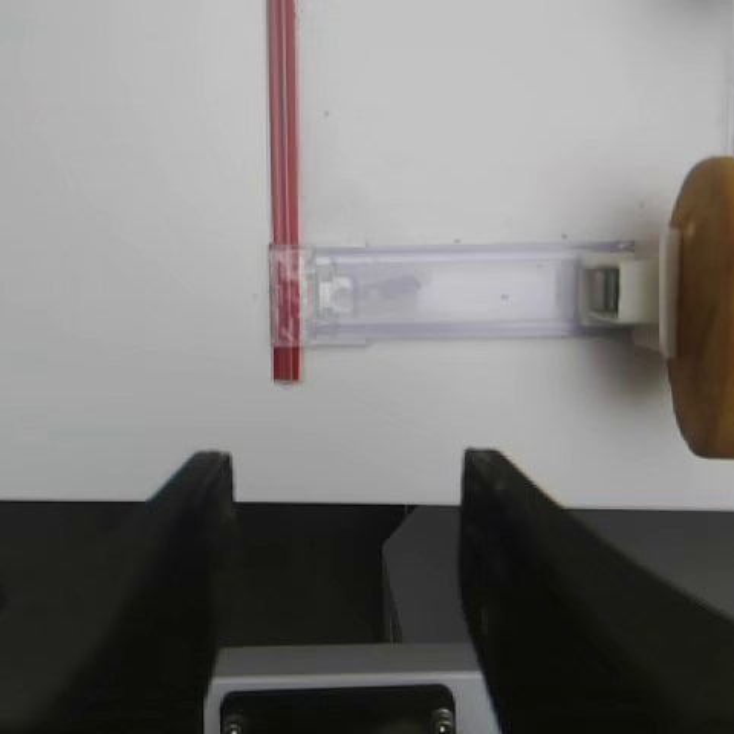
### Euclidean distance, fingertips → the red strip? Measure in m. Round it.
about 0.19 meters

